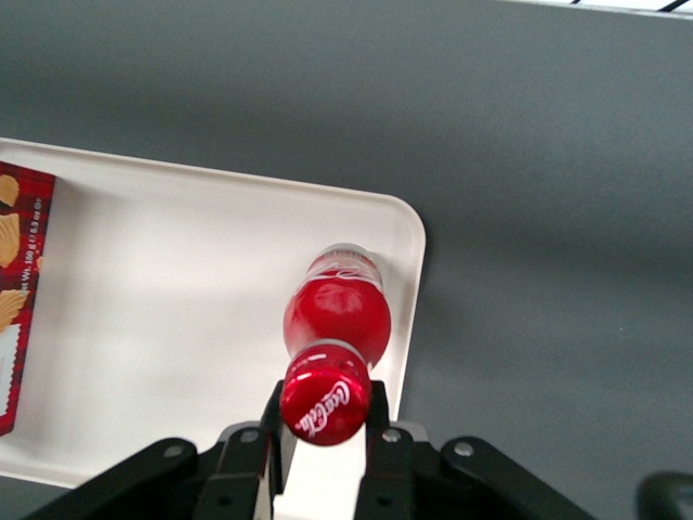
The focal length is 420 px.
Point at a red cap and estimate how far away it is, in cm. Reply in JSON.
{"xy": [326, 392], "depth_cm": 12.2}
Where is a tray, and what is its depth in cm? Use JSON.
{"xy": [174, 265], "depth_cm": 33.6}
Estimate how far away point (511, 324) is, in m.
0.326
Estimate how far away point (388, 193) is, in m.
0.329
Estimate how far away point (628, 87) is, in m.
0.322
